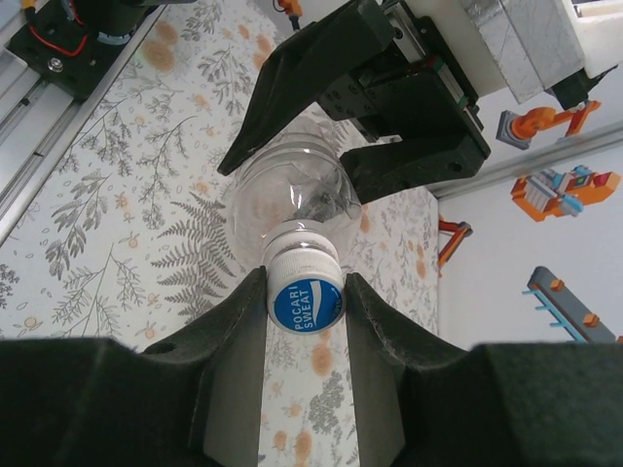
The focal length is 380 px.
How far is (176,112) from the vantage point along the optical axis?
451 mm

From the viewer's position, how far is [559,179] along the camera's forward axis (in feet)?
2.676

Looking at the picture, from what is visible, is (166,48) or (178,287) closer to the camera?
(178,287)

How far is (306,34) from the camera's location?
0.198 meters

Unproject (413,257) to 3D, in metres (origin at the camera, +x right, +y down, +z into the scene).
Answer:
(0.206, 0.052, 0.790)

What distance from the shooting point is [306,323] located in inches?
5.52

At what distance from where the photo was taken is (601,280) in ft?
2.209

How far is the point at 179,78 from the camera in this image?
18.34 inches

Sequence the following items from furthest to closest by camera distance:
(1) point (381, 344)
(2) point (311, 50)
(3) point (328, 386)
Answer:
(3) point (328, 386) > (2) point (311, 50) > (1) point (381, 344)

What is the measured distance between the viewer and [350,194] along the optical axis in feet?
0.642

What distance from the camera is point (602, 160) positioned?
0.775 m

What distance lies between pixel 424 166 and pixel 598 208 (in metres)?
0.724

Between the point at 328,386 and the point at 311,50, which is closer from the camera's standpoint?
the point at 311,50

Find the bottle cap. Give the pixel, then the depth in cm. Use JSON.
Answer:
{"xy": [305, 298], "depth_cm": 13.6}

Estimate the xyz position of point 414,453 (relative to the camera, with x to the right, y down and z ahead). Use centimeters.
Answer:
(1.7, 3.7, 6.4)

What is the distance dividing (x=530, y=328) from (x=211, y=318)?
2.524ft

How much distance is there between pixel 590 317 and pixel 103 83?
0.805m

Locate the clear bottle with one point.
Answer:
[292, 198]

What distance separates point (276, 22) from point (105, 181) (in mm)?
436
